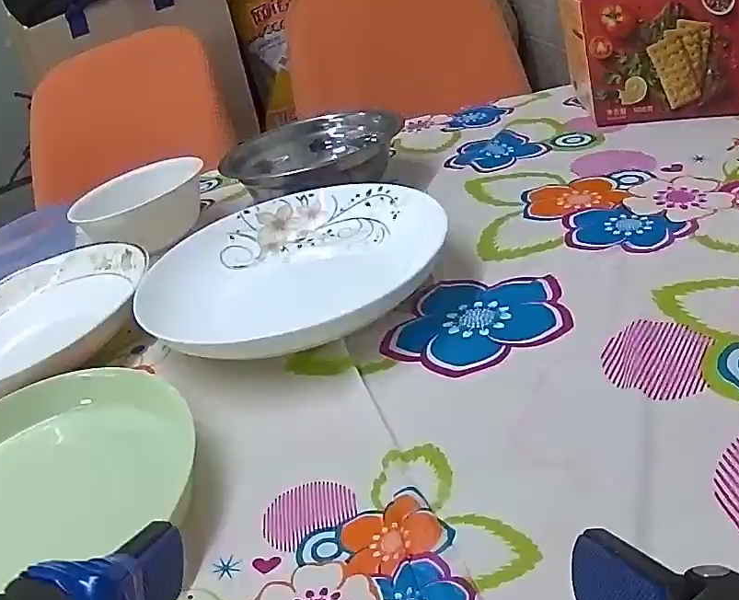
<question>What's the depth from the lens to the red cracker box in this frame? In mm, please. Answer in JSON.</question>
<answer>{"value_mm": 486}</answer>
